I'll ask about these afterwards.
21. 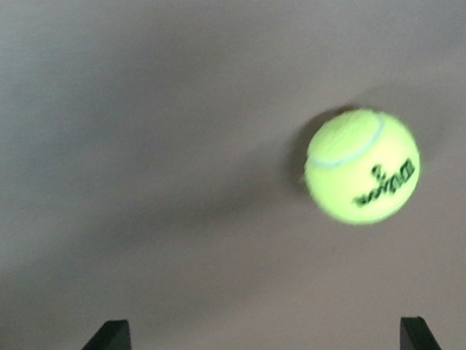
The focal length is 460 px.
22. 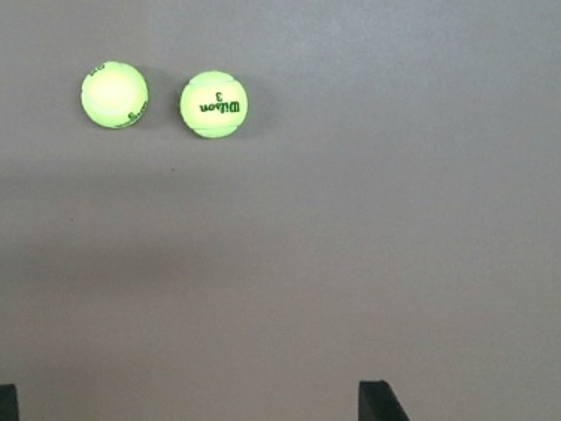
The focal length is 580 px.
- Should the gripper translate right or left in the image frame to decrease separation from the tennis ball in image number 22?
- left
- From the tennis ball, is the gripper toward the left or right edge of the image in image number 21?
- left
